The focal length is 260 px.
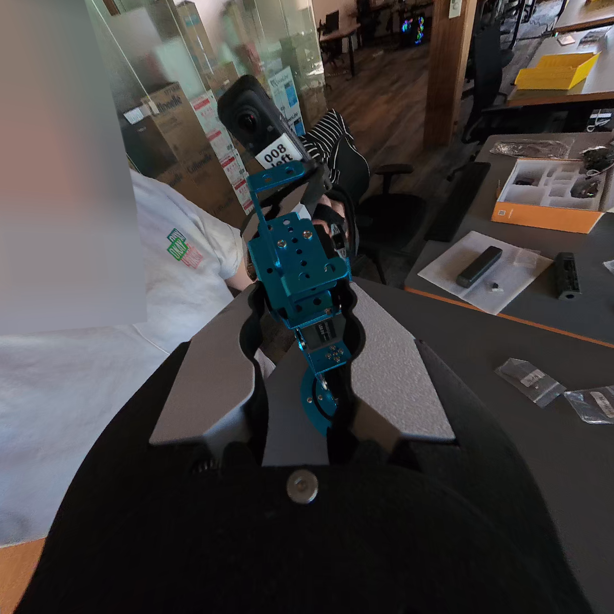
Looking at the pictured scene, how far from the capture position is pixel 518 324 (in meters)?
0.39

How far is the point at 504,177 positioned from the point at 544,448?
1.31 meters

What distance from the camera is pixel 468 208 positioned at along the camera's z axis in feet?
3.56

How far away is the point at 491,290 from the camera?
83.0cm

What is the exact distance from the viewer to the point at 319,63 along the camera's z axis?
309.8 centimetres

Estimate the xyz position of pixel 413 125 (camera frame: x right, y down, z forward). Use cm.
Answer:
(143.1, -244.2, 346.7)

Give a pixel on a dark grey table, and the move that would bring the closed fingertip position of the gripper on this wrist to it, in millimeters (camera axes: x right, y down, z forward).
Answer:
[518,432], offset (256, 164, 157)

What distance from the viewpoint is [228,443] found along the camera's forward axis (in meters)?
0.07

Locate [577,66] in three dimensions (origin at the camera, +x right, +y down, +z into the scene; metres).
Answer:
(1.536, -1.367, 1.464)

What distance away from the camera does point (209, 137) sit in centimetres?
232.1

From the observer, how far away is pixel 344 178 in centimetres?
149.8

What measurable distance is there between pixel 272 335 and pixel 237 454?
182.0 cm

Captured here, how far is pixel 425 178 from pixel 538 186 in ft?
5.97

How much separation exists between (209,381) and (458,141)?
3753 mm

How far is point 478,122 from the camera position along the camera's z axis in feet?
6.54

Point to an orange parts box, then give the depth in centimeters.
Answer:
(545,212), 89.2 centimeters

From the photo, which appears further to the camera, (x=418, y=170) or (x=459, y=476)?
(x=418, y=170)

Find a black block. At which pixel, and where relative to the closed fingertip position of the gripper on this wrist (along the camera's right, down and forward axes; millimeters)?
(568, 280), offset (757, -62, 592)

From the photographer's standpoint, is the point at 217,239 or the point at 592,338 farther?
the point at 592,338

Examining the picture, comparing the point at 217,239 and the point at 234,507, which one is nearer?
the point at 234,507
